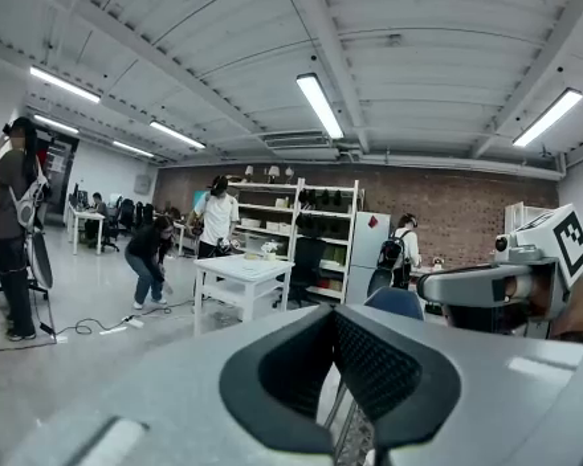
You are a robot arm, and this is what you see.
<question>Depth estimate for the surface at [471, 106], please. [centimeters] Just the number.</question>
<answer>150.5</answer>
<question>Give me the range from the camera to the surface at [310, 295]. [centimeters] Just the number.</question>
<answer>335.9</answer>
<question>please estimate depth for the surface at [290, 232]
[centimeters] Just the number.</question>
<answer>343.1</answer>
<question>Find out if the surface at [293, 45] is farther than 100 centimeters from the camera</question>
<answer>Yes.</answer>
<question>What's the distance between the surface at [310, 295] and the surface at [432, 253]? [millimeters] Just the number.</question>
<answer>2225</answer>
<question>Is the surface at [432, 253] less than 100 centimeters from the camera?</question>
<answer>No.</answer>
